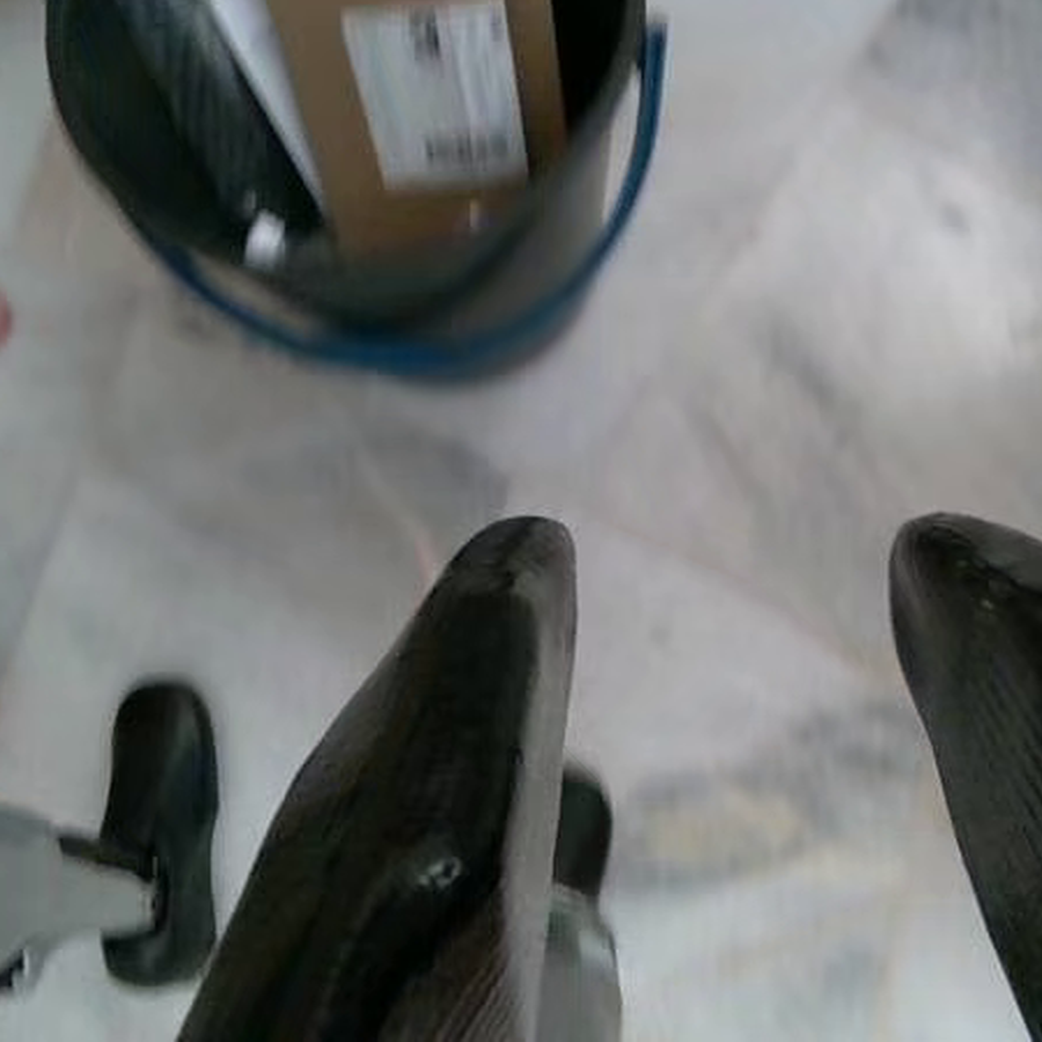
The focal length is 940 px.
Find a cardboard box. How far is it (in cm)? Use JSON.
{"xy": [417, 33], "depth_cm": 47.6}
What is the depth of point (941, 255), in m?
0.672
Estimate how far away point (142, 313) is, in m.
0.697
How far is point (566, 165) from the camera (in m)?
0.418
